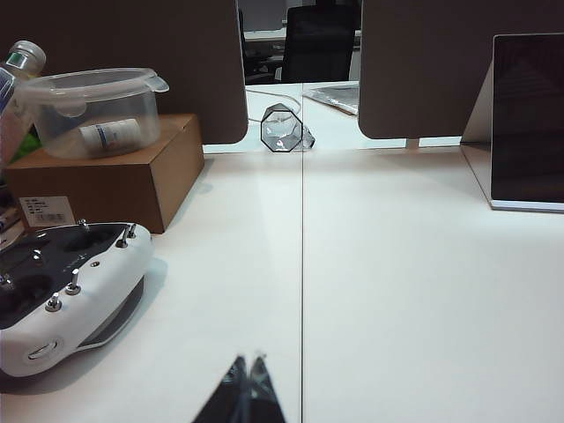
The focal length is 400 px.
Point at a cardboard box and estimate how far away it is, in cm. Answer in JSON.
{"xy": [139, 187], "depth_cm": 45.6}
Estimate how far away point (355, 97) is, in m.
1.02
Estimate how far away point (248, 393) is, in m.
0.09
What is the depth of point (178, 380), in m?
0.29
